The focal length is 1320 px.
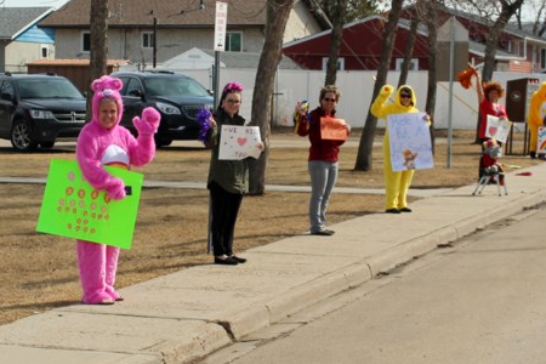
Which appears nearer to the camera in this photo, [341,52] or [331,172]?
[331,172]

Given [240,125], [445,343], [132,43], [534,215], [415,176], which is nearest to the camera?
[445,343]

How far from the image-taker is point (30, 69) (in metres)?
65.5

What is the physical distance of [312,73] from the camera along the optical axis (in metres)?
45.4

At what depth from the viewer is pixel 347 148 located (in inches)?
1338

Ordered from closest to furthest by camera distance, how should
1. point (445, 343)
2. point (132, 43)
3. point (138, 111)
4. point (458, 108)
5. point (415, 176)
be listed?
point (445, 343), point (415, 176), point (138, 111), point (458, 108), point (132, 43)

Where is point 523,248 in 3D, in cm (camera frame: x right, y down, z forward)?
(287, 76, 1525)

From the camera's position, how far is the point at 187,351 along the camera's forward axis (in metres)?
9.36

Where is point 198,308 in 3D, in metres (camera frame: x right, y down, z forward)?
(-0.61, 1.03, 10.67)

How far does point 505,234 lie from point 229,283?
5.89 metres

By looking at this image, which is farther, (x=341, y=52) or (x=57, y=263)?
(x=341, y=52)

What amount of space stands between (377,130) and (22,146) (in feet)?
49.1

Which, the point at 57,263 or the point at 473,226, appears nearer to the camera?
the point at 57,263

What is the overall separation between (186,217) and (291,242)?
2773mm

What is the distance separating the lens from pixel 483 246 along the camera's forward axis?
15.6 metres

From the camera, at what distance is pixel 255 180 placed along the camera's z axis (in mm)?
20527

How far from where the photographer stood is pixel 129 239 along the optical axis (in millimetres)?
10852

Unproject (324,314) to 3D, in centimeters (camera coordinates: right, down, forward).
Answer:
(43, 112, 1113)

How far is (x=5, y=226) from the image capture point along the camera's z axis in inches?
638

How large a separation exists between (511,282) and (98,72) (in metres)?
6.84

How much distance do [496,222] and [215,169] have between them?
6.66 m

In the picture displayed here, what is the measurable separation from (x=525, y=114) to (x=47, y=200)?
970 inches

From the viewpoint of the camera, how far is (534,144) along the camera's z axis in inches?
1257
